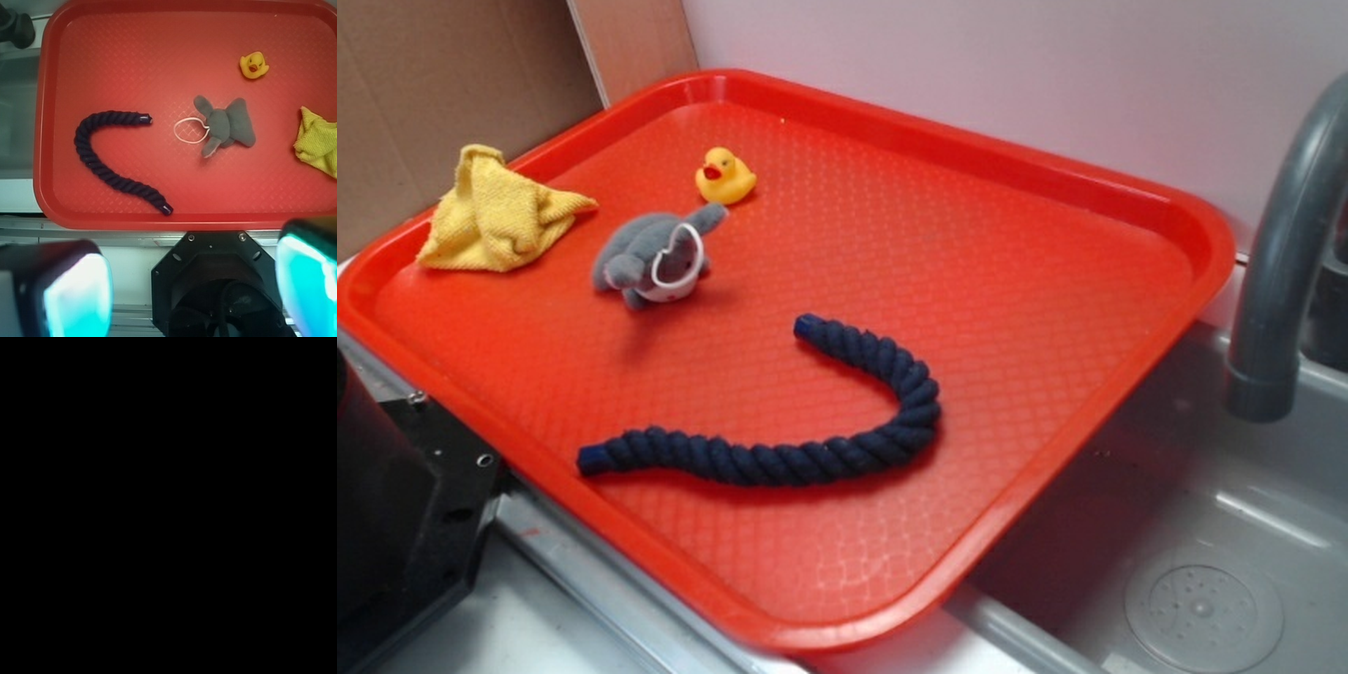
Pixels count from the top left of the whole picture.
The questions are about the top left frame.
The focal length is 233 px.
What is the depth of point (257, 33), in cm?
29.5
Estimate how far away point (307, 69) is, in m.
0.29
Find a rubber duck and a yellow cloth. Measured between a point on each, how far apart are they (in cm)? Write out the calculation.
Rubber duck: at (254, 67), depth ≈ 28.6 cm
Yellow cloth: at (332, 146), depth ≈ 27.5 cm
Difference across the image ≈ 13.7 cm
Depth difference = 28.6 - 27.5 = 1.1 cm
Total distance = √(difference across the image² + depth difference²) = √(13.7² + 1.1²) = 13.7 cm
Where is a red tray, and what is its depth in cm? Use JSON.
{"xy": [192, 28], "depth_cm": 29.3}
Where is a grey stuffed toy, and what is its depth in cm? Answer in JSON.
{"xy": [228, 126], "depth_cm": 27.1}
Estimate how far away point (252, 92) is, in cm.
29.1
